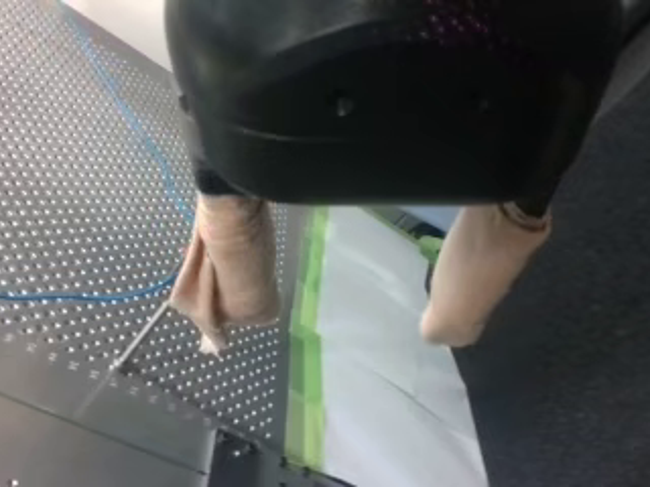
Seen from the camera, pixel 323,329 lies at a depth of 85.5 cm.
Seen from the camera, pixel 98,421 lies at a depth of 54.3 cm.
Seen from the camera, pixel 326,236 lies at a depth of 104.8 cm.
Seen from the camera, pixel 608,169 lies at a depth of 99.7 cm.
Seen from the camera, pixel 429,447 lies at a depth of 83.2 cm.
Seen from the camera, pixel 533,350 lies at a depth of 96.1 cm.
